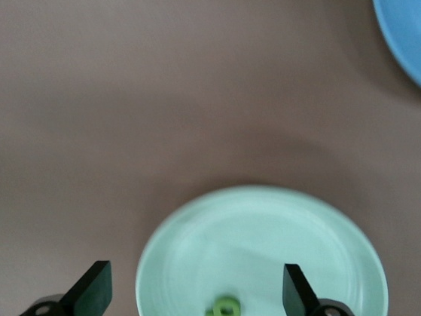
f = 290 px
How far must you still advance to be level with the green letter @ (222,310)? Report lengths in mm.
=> It's 80 mm.
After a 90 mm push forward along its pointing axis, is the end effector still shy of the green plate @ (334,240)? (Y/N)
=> N.
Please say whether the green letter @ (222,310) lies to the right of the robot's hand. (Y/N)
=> Y.
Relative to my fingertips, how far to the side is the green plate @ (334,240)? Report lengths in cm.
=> 10.0 cm to the right.
